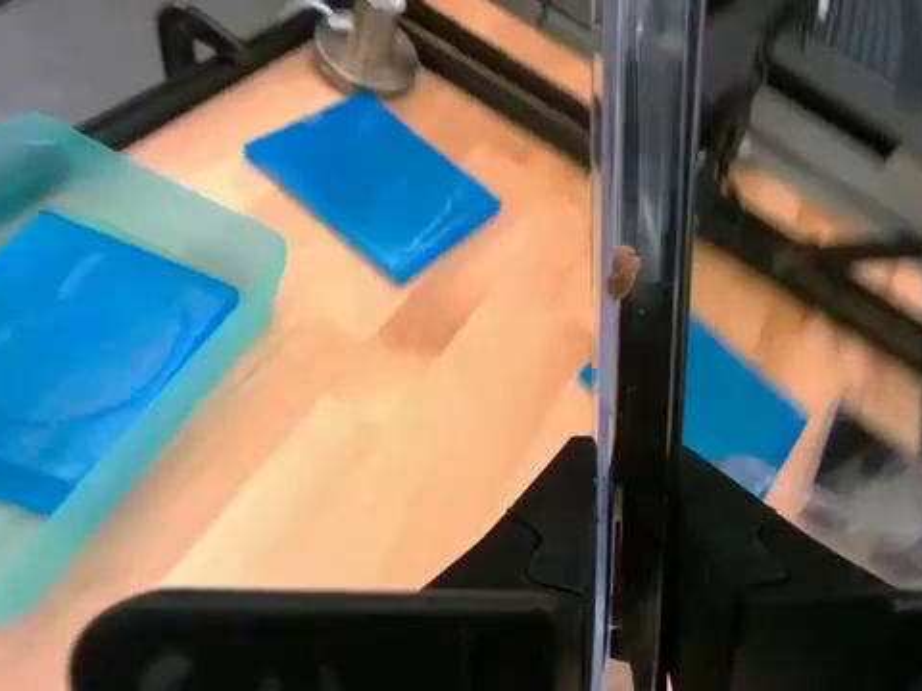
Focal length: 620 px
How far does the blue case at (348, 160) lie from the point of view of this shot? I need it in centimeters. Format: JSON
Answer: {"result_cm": 54.7}
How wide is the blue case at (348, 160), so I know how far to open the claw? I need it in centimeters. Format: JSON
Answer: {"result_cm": 17.9}
